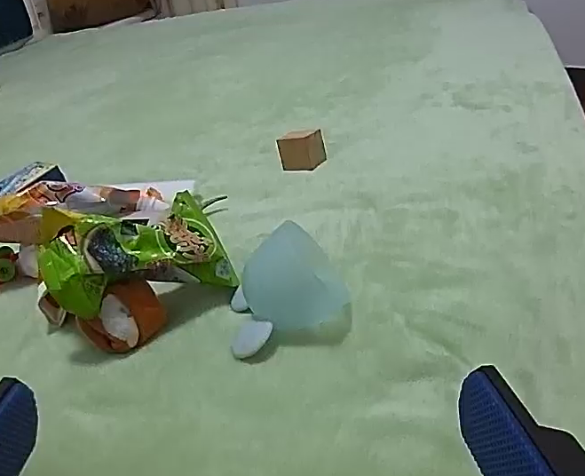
Q: depth of pixel (252, 296)
[A] 319 millimeters
[B] 691 millimeters
A: A
Q: Between pixel (218, 384) and pixel (547, 200), which is nearer the lens?
[A] pixel (547, 200)
[B] pixel (218, 384)
A: B
Q: Compute the depth of pixel (140, 367) in camera coordinates.
[A] 549 millimeters
[B] 319 millimeters
A: B
Q: Pixel (493, 51) farther than pixel (287, 395) by?
[A] 1115 millimeters
[B] 778 millimeters
[C] 543 millimeters
A: C
Q: Find the depth of pixel (267, 91).
[A] 3714 millimeters
[B] 814 millimeters
[C] 1350 millimeters
[D] 2239 millimeters
A: B
Q: I need the actual distance from pixel (252, 296) to pixel (267, 91), not the on-screen one.
[A] 557 millimeters
[B] 322 millimeters
[C] 186 millimeters
[D] 965 millimeters
A: A
